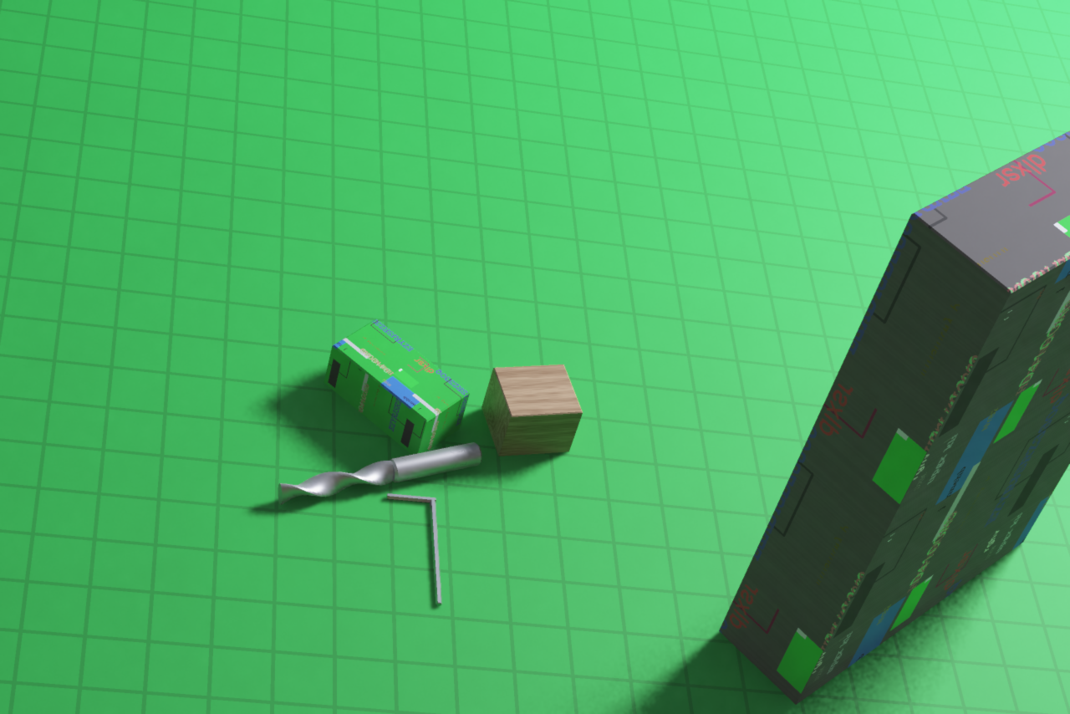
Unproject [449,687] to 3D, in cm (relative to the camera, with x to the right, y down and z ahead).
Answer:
(-4.0, 15.6, 100.9)

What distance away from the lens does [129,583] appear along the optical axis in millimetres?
1010

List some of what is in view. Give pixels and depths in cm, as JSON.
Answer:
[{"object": "hex key", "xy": [433, 536], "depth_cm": 107.0}]

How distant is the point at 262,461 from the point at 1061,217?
41.7cm

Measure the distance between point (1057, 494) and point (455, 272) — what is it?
0.36 meters

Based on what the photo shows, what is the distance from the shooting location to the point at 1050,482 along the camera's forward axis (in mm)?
1118

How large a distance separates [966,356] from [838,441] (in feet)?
0.31

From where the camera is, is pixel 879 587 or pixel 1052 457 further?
pixel 1052 457

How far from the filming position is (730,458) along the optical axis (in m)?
1.16

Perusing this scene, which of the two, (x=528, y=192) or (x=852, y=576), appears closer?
(x=852, y=576)

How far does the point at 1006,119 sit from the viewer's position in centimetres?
144.8

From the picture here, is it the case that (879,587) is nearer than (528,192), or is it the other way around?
(879,587)

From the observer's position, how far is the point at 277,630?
1010mm

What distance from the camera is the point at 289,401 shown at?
3.661 feet

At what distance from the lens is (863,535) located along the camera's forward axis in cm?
96.9

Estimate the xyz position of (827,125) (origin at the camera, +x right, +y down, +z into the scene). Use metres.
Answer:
(0.191, -0.151, 1.397)

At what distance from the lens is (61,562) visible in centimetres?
101.0

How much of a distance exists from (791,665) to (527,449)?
184 mm
